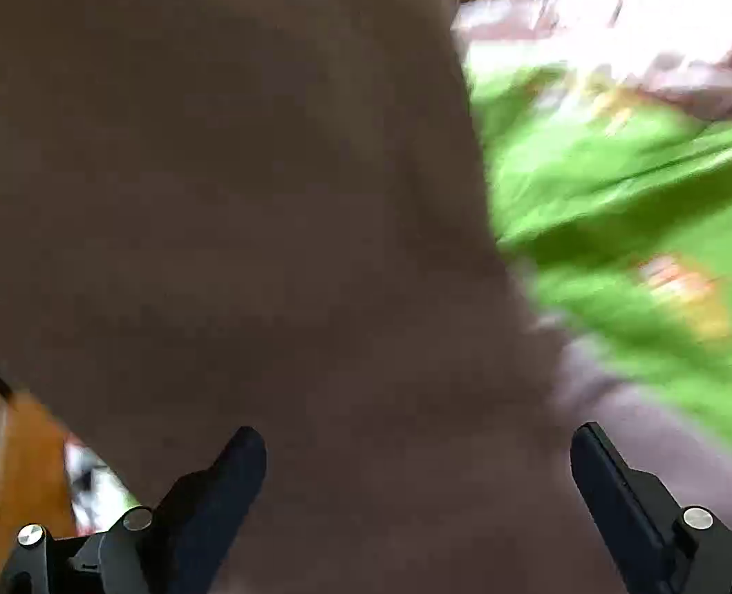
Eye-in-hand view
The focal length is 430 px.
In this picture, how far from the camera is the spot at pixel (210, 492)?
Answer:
I'd estimate 7.9 cm.
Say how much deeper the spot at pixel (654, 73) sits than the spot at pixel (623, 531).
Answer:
Roughly 50.5 cm.
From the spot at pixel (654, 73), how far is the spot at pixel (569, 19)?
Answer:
Around 53.9 cm.
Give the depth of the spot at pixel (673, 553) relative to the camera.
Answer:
Around 5.2 cm.
